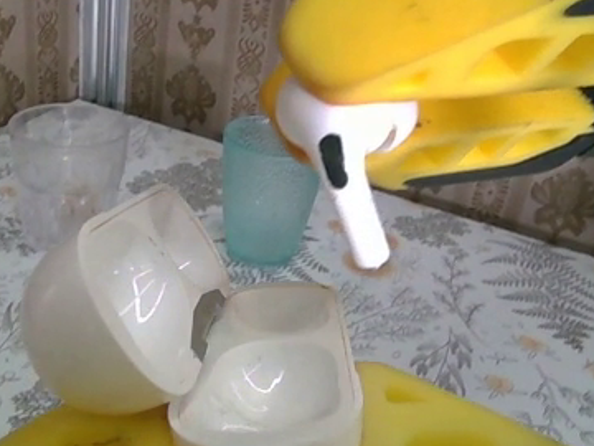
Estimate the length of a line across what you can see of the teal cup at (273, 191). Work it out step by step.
Actual size ≈ 6.8 cm
Endpoints: (223, 191), (317, 191)
Size in pixels = 317 - 223 = 94 px
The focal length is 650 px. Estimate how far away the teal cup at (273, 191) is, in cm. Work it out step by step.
Depth = focal length * actual size / size in pixels = 650 * 6.8 / 94 = 47.0 cm
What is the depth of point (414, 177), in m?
0.121
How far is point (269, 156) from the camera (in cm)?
43.5
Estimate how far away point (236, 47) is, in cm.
71.6
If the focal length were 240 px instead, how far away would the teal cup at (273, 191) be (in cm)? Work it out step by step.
Depth = focal length * actual size / size in pixels = 240 * 6.8 / 94 = 17.4 cm
